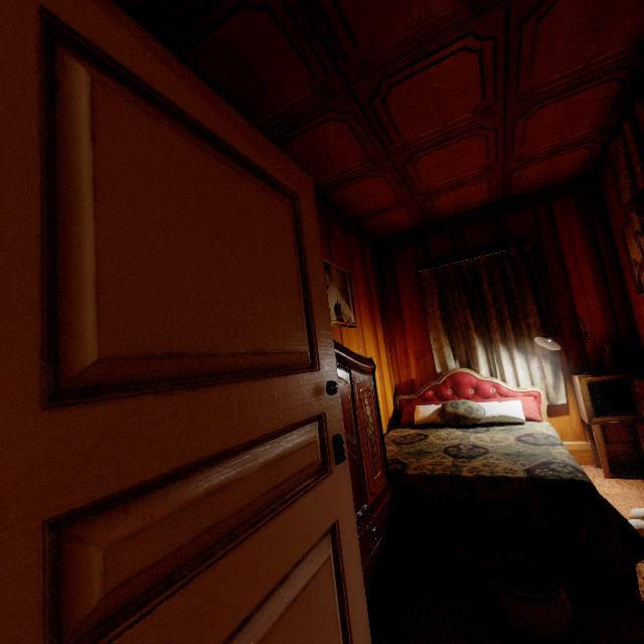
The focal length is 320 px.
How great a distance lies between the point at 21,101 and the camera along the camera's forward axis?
0.51m

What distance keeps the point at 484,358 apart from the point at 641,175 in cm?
213

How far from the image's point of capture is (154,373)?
644mm

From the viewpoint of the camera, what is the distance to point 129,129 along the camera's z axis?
2.21ft

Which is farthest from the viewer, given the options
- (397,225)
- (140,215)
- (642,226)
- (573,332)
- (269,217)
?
(397,225)

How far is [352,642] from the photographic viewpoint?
1074mm

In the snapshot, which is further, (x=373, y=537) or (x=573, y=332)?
(x=573, y=332)

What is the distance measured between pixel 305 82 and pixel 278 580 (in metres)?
2.29

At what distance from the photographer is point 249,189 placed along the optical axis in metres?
1.00

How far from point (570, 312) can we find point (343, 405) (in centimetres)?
308

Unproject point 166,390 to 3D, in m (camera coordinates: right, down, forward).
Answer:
(-0.31, 0.14, 0.65)

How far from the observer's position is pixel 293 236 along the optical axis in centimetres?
119

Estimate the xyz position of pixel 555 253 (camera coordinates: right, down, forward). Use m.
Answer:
(2.53, -0.75, 3.48)

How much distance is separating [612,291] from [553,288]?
482 millimetres

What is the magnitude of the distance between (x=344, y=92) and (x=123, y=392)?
212 cm

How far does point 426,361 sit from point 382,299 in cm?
100

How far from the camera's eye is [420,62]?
183 cm

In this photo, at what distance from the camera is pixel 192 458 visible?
670mm

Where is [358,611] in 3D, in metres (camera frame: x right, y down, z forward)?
(0.13, 1.02, 1.14)

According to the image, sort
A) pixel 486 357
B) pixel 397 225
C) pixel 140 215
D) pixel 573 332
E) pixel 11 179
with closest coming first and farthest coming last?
pixel 11 179 < pixel 140 215 < pixel 573 332 < pixel 486 357 < pixel 397 225

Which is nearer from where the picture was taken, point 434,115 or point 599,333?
point 434,115

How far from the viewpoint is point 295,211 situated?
4.18 ft

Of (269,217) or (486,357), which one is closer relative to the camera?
(269,217)
